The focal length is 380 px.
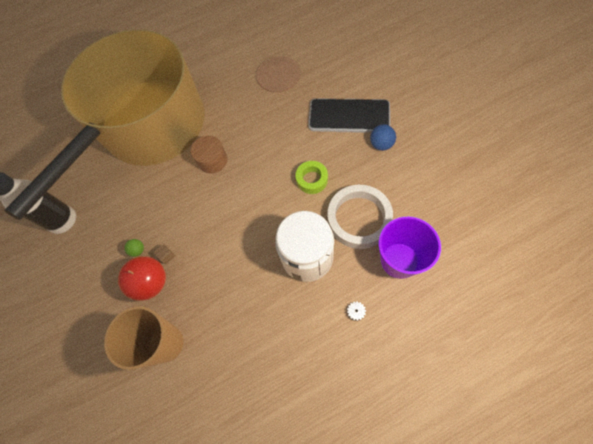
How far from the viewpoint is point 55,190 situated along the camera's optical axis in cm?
66.9

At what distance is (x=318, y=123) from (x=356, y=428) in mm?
478

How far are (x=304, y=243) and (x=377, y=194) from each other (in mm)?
168

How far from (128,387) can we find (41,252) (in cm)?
27.4

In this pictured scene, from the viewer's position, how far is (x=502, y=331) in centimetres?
52.5

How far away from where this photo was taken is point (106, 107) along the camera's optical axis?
2.347 ft

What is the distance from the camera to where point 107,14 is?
2.726 feet

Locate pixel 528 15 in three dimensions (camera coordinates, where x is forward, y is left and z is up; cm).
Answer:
(73.6, -45.0, 40.1)

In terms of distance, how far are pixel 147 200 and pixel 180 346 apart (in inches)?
10.08

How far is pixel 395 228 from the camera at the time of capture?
0.535 metres

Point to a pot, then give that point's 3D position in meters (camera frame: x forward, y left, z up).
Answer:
(121, 96), at (0.734, 0.337, 0.243)

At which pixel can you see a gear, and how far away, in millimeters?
(356, 314), 538 millimeters

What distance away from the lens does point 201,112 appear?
684mm

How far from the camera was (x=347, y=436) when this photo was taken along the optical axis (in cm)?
49.1

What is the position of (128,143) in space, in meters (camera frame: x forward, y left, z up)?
(0.606, 0.268, 0.126)

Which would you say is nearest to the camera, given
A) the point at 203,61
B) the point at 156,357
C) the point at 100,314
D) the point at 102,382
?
the point at 156,357

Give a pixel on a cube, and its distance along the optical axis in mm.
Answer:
[164, 254], 586 mm

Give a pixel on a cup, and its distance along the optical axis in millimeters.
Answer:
(408,247), 576 millimeters

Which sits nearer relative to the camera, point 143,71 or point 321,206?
point 321,206

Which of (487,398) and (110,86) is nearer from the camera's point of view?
(487,398)

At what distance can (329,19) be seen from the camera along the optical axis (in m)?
0.773
